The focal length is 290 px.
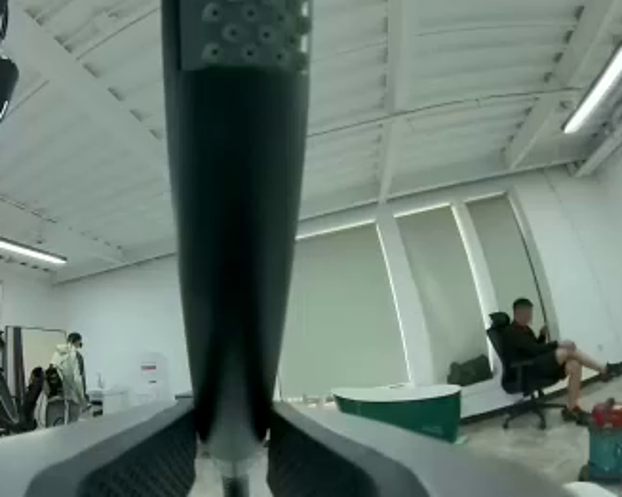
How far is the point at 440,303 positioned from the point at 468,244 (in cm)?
82.7

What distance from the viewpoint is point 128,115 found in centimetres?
173.3

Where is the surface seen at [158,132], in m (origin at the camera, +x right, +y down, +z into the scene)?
(-1.206, -0.988, 2.052)

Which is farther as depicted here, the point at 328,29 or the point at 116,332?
the point at 116,332

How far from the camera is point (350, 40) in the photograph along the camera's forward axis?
1.841 m

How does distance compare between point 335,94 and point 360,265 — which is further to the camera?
point 360,265

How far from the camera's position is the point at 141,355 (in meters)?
3.526

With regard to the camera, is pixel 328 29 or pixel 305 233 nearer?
pixel 328 29

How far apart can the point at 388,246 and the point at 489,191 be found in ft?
5.187

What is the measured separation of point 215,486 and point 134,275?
10.832 ft

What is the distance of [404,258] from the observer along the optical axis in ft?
12.334

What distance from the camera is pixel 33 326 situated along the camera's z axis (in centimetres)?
323.8

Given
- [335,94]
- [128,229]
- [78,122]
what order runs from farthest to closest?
[128,229], [335,94], [78,122]

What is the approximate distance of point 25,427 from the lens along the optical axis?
2020 mm

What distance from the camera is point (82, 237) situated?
3.072 meters

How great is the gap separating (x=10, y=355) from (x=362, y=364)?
513.7cm

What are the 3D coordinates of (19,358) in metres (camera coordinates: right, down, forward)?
(-4.306, 1.727, 2.743)

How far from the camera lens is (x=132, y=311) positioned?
148.49 inches

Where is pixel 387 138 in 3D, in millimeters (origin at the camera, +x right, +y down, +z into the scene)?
(754, -1044, 2748)

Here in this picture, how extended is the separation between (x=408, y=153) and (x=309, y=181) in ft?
3.836

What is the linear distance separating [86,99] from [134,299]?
3.333m

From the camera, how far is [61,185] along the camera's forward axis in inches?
84.35

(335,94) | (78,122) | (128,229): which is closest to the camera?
(78,122)
